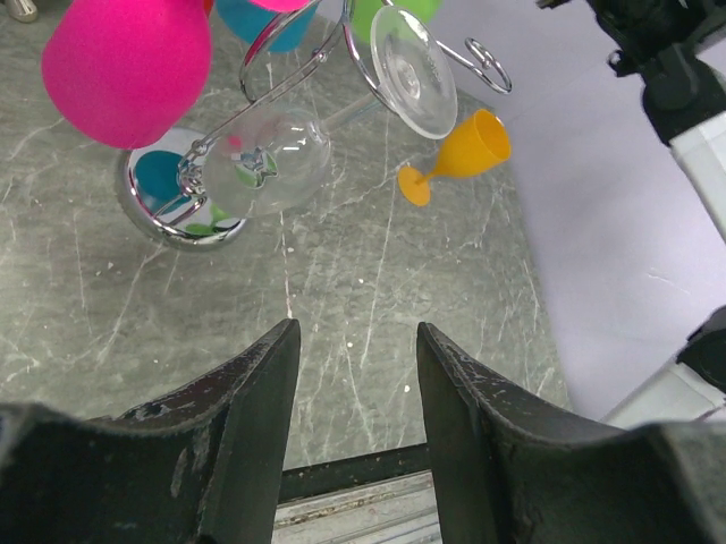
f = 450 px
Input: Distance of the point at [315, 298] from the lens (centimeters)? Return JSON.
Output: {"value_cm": 55.8}
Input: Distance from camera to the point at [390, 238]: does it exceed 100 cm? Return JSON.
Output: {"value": false}
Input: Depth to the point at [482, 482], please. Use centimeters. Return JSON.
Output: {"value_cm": 7.5}
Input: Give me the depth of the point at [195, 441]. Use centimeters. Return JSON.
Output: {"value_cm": 7.0}
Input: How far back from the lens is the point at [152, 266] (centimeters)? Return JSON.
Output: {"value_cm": 44.6}
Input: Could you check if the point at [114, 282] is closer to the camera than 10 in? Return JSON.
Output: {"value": false}
